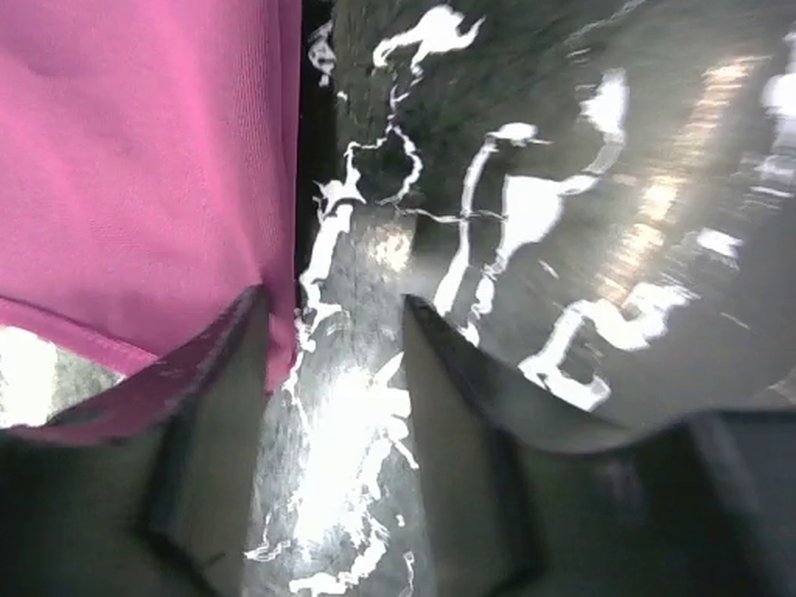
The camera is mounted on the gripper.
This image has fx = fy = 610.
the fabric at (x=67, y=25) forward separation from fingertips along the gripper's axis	2 inches
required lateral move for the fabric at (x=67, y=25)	left
